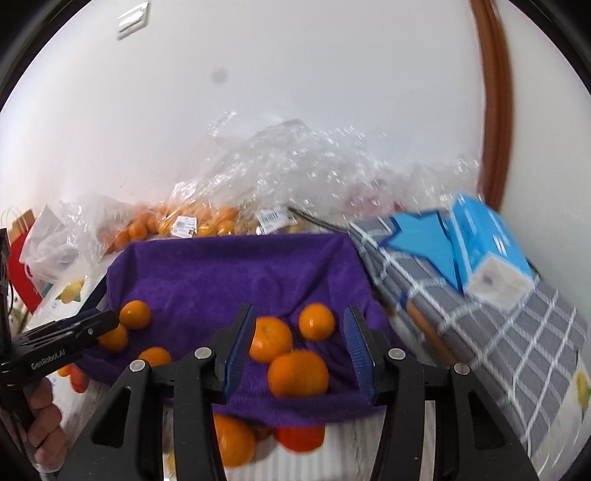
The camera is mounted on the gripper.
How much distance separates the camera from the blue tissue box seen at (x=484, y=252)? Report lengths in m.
Looks like 0.166m.
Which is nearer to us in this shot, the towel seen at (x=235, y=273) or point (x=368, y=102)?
The towel seen at (x=235, y=273), I think.
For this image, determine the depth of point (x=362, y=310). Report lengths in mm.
181mm.
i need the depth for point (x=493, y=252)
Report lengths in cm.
It's about 16.0cm away.
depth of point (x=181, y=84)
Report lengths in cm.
30.8cm from the camera.
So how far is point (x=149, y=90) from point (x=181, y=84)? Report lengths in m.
Around 0.082m, point to point.
